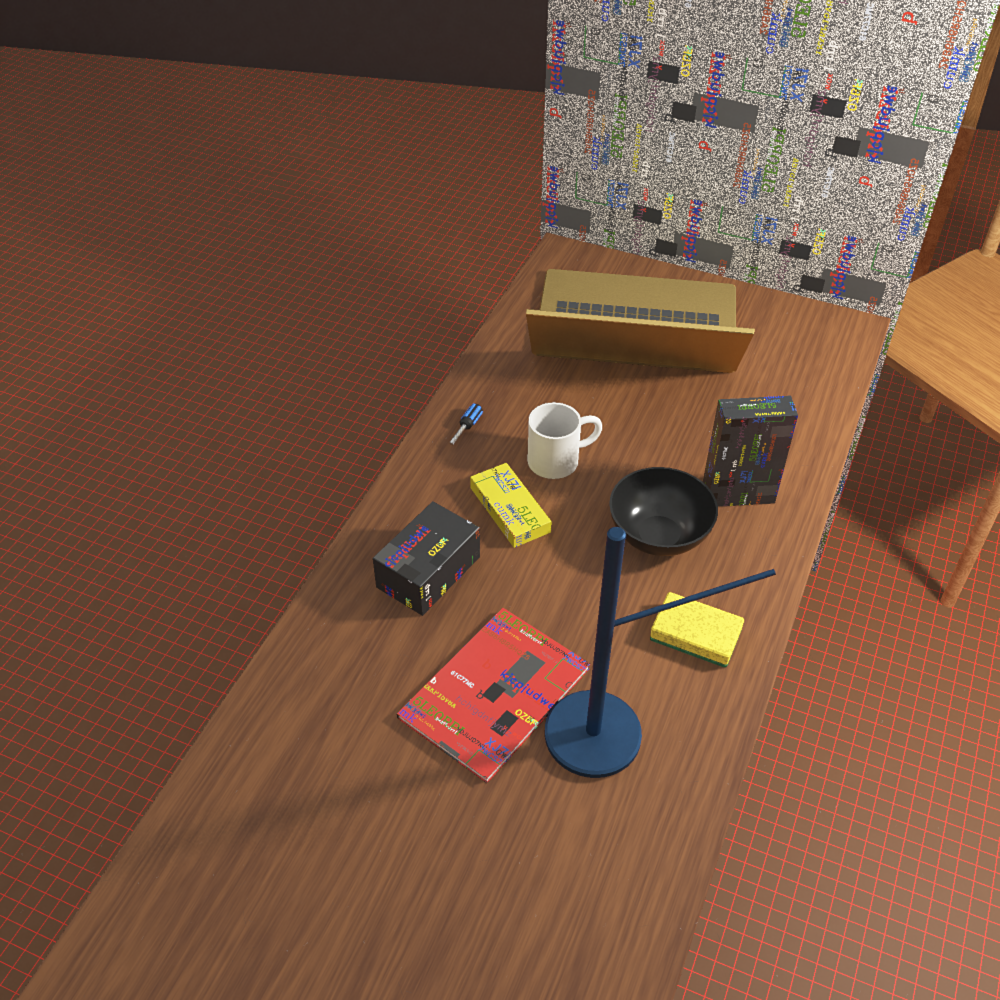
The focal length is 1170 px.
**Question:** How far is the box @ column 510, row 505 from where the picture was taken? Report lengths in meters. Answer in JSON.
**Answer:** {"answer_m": 1.59}

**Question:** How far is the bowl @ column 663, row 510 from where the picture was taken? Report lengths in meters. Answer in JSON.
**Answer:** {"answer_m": 1.61}

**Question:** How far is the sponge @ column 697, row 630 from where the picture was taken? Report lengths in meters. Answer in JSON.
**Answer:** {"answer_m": 1.45}

